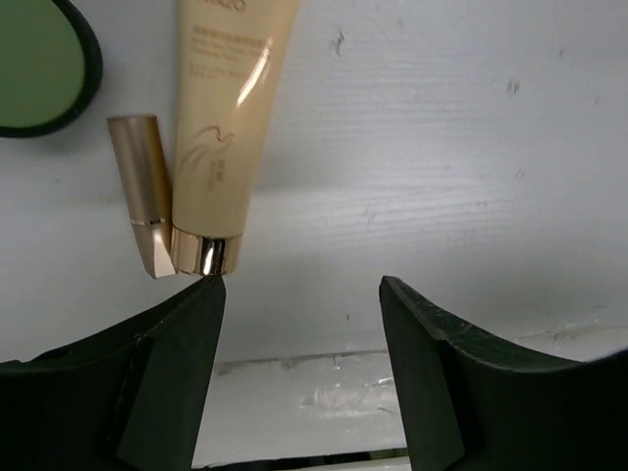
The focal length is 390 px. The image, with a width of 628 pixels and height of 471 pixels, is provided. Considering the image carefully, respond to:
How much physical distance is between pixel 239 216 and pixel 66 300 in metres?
0.124

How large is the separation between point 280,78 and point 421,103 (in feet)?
0.228

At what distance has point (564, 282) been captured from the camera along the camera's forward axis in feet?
0.797

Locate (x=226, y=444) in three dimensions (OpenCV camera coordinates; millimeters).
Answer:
(-66, 148, 277)

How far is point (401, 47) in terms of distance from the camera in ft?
0.577

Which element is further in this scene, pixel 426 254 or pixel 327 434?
pixel 327 434

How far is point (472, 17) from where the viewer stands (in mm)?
173

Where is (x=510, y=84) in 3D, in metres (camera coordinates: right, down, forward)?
(0.095, -0.077, 0.187)

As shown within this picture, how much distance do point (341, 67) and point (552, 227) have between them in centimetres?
15.4

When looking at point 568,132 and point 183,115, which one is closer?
point 183,115

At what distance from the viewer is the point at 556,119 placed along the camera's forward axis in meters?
0.197

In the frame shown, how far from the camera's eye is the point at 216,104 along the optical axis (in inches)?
6.24

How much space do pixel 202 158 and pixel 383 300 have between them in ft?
0.312

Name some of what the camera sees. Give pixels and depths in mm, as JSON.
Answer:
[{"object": "beige tube", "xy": [224, 118], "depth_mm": 160}, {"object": "gold lipstick", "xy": [145, 191], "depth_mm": 177}]

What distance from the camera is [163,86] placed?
0.174 metres

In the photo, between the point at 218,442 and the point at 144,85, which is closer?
the point at 144,85

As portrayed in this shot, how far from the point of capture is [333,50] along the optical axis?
174 millimetres

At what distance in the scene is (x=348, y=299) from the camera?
23.4 cm
